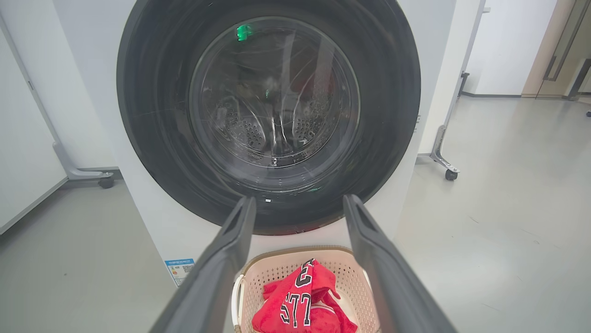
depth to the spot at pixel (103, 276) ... 61.3 centimetres
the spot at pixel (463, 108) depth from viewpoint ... 223.9 centimetres
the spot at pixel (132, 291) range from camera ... 57.9 centimetres
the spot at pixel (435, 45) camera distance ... 36.5 centimetres
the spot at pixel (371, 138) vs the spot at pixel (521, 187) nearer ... the spot at pixel (371, 138)
